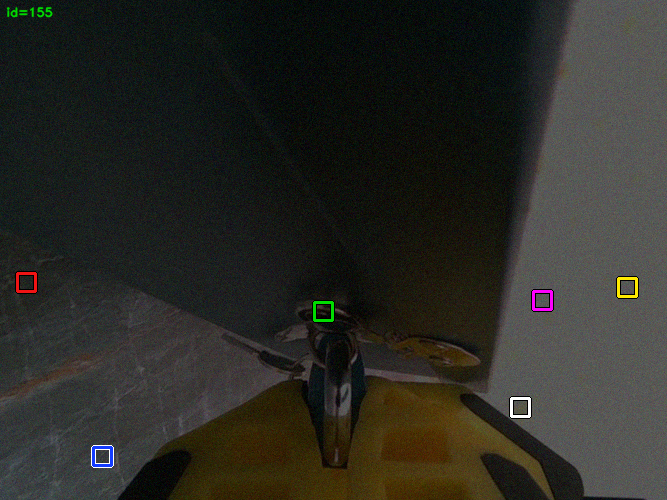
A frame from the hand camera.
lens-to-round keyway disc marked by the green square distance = 7.9 cm
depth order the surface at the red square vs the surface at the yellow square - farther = the surface at the yellow square
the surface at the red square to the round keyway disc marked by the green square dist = 7.2 cm
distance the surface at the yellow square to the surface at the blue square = 62.8 cm
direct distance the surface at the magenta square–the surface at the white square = 15.4 cm
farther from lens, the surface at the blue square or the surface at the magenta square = the surface at the magenta square
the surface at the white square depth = 58.5 cm
